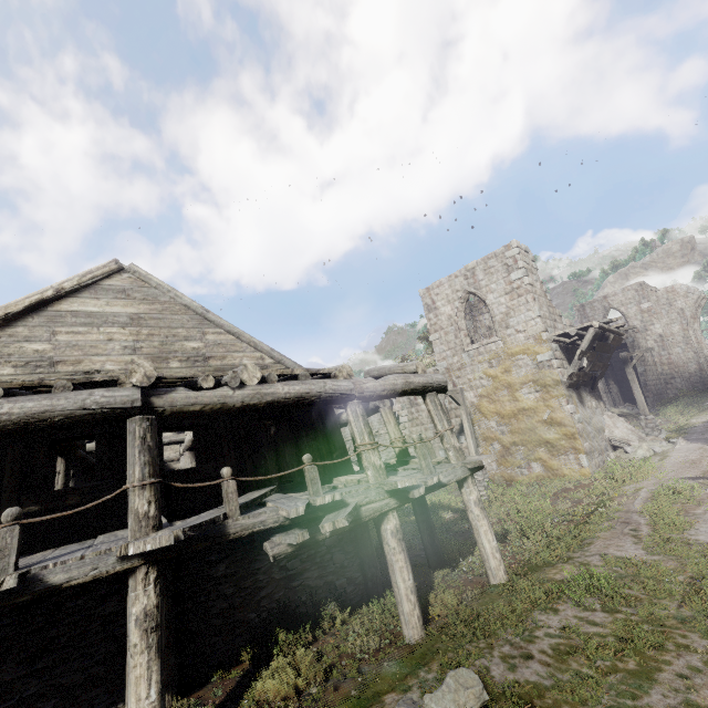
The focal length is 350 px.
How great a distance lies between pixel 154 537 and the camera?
457 cm

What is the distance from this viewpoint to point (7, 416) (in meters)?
4.87

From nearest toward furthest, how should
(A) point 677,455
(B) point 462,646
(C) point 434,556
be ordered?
(B) point 462,646, (C) point 434,556, (A) point 677,455

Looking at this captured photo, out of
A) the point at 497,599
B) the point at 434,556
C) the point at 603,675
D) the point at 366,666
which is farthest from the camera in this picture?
the point at 434,556

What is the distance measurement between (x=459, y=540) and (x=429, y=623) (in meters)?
5.43

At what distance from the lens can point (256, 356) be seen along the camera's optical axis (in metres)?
9.62

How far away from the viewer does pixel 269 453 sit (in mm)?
14336

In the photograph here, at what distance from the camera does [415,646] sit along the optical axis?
610 cm

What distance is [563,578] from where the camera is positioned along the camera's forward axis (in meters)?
7.17

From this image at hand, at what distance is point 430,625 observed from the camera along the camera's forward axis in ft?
22.0

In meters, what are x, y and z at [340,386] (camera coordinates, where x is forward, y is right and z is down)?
(7.84, -0.31, 0.72)

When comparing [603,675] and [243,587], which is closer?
[603,675]

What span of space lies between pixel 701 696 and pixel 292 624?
21.2 feet

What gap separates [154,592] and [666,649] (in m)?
6.97

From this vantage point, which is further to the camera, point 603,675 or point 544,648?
point 544,648

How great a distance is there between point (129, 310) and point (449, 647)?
9.43 metres

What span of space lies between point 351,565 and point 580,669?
4990 mm

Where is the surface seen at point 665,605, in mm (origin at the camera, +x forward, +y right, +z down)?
(5711, 5024, 4060)

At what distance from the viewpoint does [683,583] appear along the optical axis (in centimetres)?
619

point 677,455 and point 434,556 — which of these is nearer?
point 434,556

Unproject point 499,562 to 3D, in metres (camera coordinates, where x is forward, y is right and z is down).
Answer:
(7.86, 3.23, 4.63)

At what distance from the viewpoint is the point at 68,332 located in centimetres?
775

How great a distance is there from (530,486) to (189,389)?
1501 centimetres
